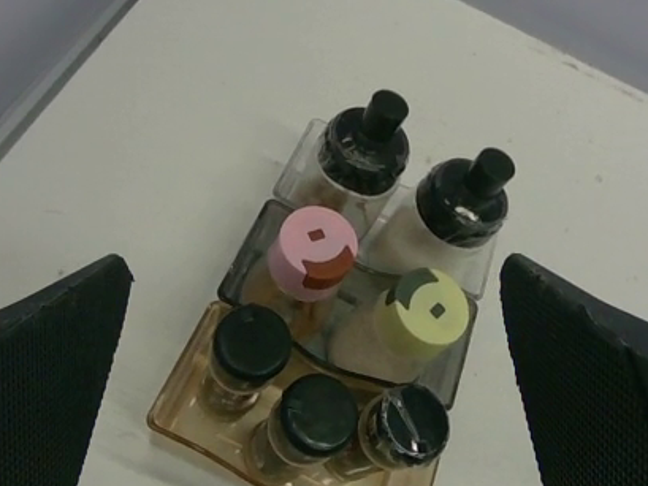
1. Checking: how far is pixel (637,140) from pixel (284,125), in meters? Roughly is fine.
About 0.39 m.
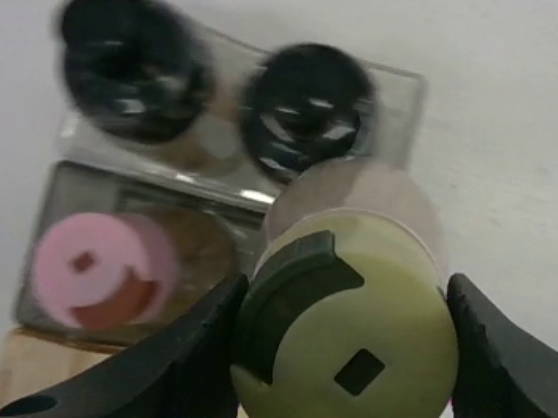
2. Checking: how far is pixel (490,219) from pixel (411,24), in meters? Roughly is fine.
About 0.12 m.
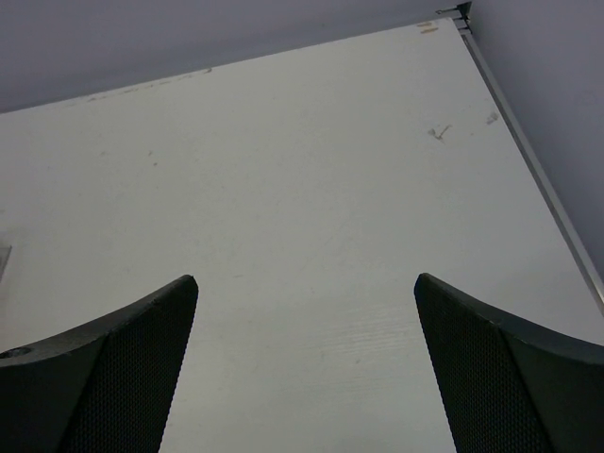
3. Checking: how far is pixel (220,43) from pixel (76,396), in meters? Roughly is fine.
About 0.73 m.
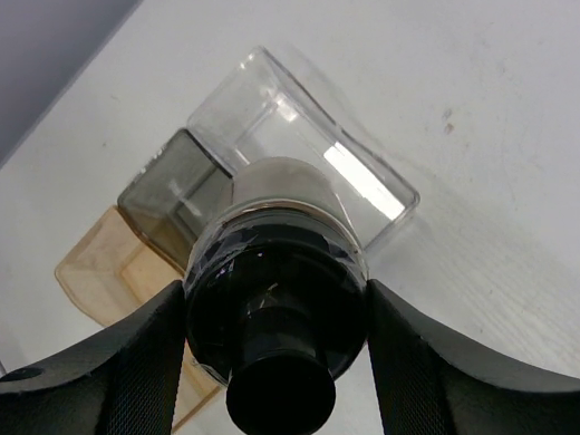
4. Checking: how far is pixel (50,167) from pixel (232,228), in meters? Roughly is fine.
About 0.38 m.
